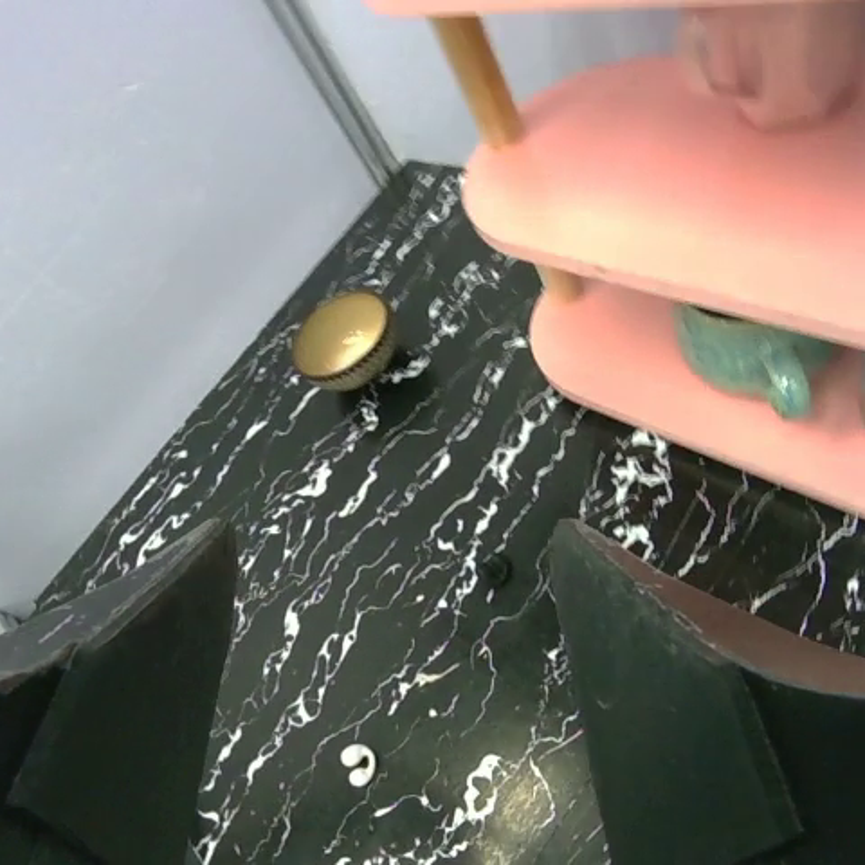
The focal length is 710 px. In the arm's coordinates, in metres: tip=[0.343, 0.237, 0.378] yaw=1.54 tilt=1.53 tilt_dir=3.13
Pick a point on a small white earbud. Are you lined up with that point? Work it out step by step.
Small white earbud: pixel (359, 757)
Going straight down, the gripper lands at: (682, 812)
Error right in the picture ≈ -0.217 m
Error up in the picture ≈ 0.053 m
Picture right, in the arm's axes = (cos(yaw), sin(yaw)) = (cos(1.54), sin(1.54)) = (0.031, 1.000)
Picture up, in the arm's axes = (-sin(yaw), cos(yaw)) = (-1.000, 0.031)
Move = error right × picture right + error up × picture up = -0.217 × (0.031, 1.000) + 0.053 × (-1.000, 0.031) = (-0.060, -0.215) m
Target = tip + move = (0.343, 0.237) + (-0.060, -0.215) = (0.283, 0.022) m
Distance to move = √((-0.060)² + (-0.215)²) = 0.223 m
Lined up (within 0.02 m)? 0.223 ≥ 0.02, so no
